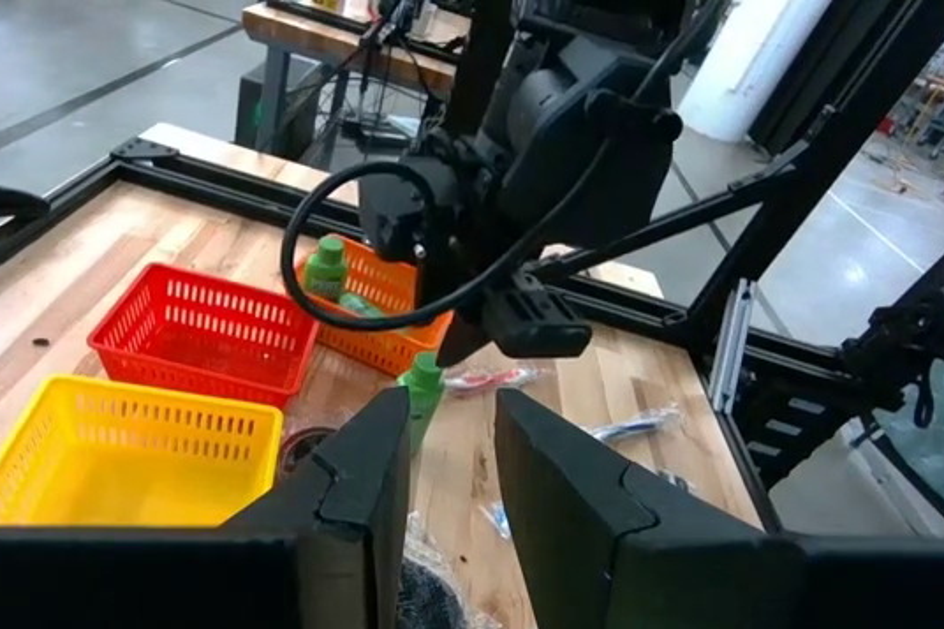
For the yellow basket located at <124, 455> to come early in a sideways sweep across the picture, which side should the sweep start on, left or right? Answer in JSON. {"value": "left"}
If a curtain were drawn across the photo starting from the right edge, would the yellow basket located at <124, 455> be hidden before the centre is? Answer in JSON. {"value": "no"}
